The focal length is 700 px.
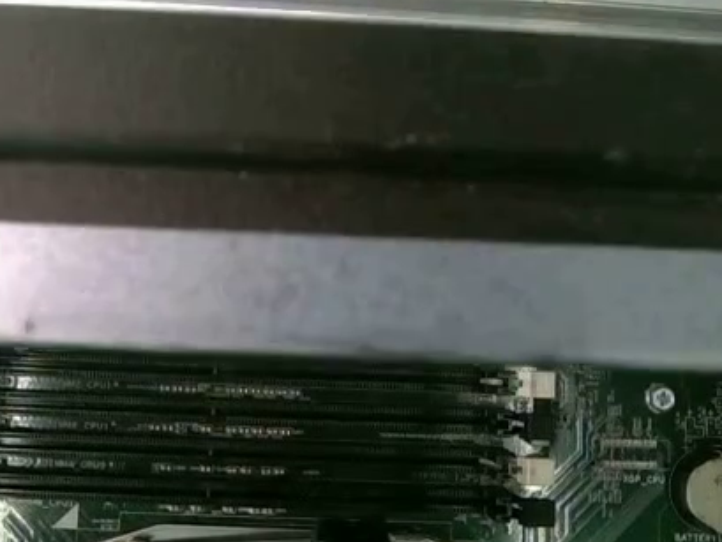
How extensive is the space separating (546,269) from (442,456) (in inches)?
6.00

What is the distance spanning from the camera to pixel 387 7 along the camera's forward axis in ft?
0.728

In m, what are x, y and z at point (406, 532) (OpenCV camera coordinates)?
(0.012, 0.067, 0.180)

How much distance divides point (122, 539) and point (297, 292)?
0.162 m

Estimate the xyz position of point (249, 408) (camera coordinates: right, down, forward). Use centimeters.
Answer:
(-2.9, 3.6, 18.0)

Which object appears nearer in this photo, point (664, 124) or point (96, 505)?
point (664, 124)

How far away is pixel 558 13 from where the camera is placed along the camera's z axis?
0.229 m

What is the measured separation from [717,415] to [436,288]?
187 millimetres

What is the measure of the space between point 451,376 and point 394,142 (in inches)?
6.02

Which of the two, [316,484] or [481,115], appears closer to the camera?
[481,115]

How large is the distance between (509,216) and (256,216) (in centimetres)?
1.4

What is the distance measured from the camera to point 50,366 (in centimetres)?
17.5

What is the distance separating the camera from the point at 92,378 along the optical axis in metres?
0.176

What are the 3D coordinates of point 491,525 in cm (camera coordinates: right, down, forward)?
(3.4, 6.6, 18.5)

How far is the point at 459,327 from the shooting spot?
0.038 m

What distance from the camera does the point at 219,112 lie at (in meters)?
0.037

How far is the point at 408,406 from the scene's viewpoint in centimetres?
18.4

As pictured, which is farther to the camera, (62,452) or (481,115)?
(62,452)

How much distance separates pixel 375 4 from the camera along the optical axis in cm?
22.2

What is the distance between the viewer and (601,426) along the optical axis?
0.192 metres
